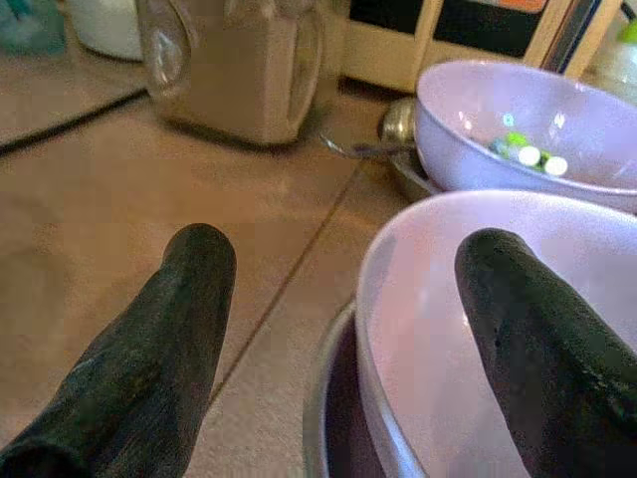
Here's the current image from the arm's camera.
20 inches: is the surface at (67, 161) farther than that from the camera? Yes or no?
No.
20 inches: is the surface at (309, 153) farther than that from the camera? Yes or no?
No.
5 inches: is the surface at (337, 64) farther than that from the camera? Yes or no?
Yes.
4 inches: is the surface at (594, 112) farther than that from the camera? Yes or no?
Yes.
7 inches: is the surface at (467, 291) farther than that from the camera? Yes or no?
No.
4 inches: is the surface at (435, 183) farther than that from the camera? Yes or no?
Yes.
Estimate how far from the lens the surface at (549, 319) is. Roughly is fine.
Approximately 3 inches.
